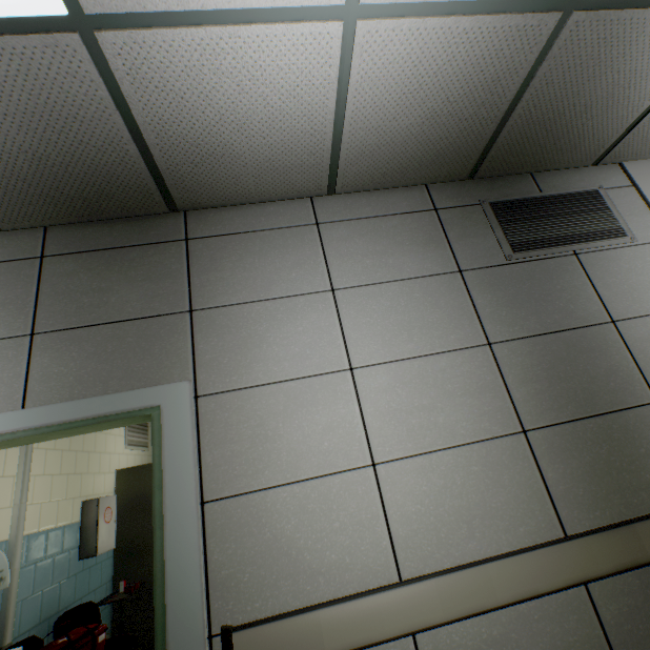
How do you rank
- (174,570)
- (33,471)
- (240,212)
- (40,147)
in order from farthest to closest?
(33,471), (240,212), (40,147), (174,570)

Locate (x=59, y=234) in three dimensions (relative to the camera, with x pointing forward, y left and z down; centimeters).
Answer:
(201, 160, -55)

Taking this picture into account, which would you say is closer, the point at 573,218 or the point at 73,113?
the point at 73,113

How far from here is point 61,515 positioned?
11.4 ft

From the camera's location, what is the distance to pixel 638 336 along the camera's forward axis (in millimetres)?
2014

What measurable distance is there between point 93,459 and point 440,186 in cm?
489

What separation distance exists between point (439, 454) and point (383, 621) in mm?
722

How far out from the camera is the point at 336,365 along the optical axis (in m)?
1.82

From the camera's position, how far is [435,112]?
6.03 feet

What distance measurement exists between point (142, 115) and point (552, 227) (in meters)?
2.50

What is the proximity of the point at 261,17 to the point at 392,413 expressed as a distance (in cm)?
181

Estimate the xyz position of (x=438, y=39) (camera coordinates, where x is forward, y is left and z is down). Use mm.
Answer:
(1504, -500, -1265)

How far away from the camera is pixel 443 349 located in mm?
1896

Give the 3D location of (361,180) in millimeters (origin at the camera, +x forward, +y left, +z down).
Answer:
(2184, -233, -934)

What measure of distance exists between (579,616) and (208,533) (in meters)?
1.65

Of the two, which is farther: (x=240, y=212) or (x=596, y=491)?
(x=240, y=212)

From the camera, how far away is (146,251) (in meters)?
2.01

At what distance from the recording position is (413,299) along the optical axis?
2007 mm

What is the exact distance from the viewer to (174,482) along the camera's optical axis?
5.00 ft

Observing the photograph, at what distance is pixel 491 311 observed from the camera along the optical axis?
6.59 ft

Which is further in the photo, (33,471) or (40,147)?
(33,471)

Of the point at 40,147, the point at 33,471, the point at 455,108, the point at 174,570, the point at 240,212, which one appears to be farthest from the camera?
the point at 33,471

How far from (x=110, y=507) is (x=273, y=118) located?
4.64 m
